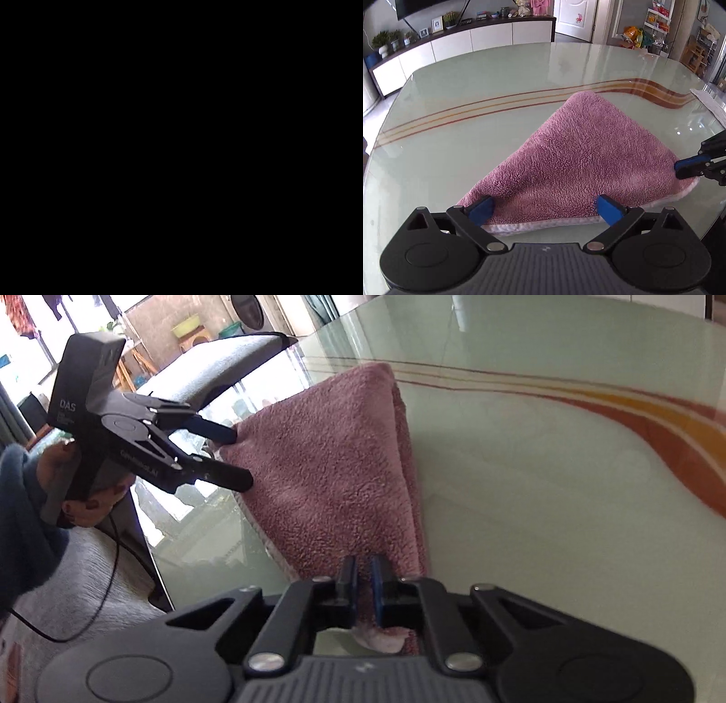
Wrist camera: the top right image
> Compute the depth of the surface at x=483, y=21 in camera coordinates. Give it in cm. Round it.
Somewhere near 111 centimeters.
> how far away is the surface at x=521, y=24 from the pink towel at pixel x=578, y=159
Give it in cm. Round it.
About 150 centimeters apart.
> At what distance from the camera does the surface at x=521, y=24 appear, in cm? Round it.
112 centimeters.
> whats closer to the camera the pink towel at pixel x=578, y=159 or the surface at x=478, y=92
The pink towel at pixel x=578, y=159.
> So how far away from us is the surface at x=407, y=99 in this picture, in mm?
Approximately 284 millimeters.
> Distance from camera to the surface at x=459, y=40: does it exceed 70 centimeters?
Yes.
